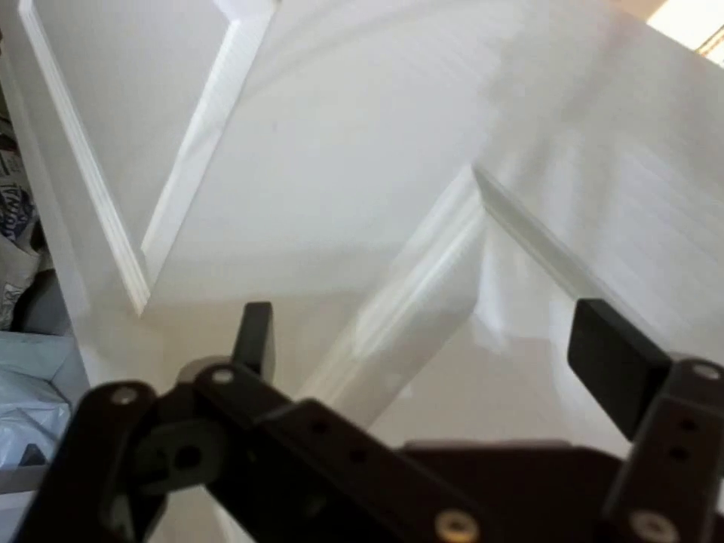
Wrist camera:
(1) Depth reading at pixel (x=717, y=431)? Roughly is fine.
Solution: It's 96 mm away.
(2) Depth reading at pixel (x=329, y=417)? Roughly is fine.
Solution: It's 95 mm away.
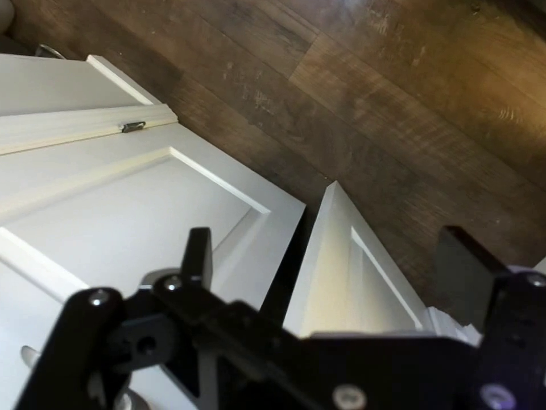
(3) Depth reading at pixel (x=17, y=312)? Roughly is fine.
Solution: It's 396 mm away.
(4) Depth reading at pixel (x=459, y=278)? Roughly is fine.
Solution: It's 148 mm away.
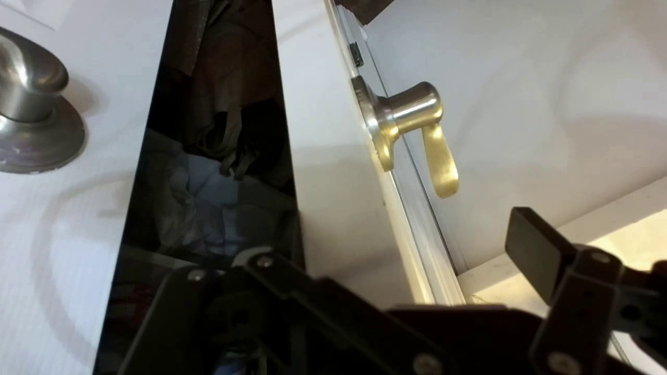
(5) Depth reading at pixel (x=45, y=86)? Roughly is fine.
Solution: It's 187 mm away.
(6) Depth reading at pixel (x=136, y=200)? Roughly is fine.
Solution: It's 788 mm away.
